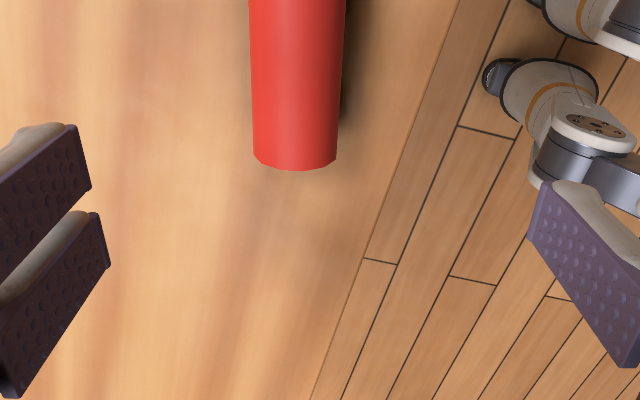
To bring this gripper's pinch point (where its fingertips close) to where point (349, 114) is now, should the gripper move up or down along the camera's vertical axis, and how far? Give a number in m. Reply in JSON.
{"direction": "up", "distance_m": 0.035}

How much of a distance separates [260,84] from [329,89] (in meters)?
0.023

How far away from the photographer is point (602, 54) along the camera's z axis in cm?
90.4

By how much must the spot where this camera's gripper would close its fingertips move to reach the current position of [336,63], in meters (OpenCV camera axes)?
(0.007, -0.046, 0.025)

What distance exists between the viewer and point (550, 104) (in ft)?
2.258

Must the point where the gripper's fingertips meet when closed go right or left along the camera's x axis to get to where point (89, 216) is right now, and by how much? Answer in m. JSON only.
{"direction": "left", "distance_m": 0.062}

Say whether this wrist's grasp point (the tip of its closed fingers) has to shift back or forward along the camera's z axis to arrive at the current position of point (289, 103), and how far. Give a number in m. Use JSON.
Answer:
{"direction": "forward", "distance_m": 0.024}

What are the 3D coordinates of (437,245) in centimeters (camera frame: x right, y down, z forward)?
(27.7, 10.7, 112.9)

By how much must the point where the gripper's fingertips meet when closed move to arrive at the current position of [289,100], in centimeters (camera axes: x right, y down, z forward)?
(-0.9, -3.3, 2.3)

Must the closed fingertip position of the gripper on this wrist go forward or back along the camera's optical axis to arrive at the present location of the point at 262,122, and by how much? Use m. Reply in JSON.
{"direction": "forward", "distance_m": 0.032}

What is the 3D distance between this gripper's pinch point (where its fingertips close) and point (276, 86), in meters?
0.045

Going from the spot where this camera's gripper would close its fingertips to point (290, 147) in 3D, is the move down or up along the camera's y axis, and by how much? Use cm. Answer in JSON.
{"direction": "up", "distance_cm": 1.9}

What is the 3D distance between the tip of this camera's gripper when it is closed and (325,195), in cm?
7.8

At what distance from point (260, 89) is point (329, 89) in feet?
0.075

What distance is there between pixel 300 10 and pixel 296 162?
0.050 meters

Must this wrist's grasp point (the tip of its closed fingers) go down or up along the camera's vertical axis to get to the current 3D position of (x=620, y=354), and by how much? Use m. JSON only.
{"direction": "down", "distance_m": 0.030}

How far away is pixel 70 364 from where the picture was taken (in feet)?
0.871

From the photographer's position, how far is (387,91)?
0.612ft

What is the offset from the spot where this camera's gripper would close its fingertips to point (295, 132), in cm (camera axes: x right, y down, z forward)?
(-0.7, -2.4, 2.9)

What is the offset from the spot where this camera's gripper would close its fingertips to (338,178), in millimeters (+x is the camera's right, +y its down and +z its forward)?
(9, -10, 73)
